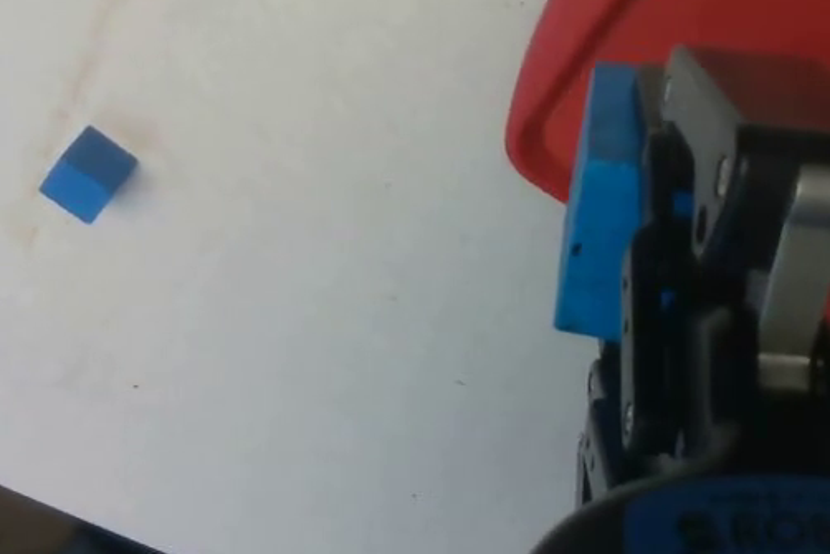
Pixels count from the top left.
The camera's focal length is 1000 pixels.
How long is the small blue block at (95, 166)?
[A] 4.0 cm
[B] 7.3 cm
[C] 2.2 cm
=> [A] 4.0 cm
